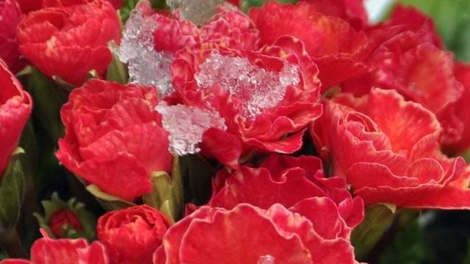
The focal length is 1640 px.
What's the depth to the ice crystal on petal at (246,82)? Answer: Maybe 26.8 centimetres.
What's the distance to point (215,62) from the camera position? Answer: About 26.9 centimetres.
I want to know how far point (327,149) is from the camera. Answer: Depth: 28.1 centimetres.
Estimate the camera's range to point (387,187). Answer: Somewhere near 27.1 centimetres.
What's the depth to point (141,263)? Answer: Estimated at 25.4 centimetres.
